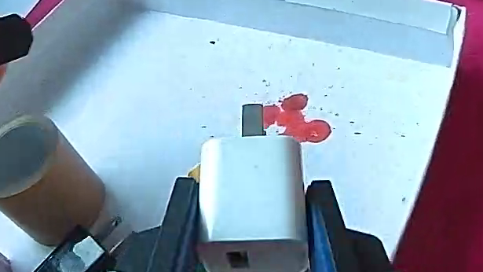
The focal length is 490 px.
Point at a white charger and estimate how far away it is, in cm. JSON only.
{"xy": [253, 203], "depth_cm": 10.9}
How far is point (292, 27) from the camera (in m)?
0.291
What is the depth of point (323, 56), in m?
0.276
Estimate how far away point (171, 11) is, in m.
0.339
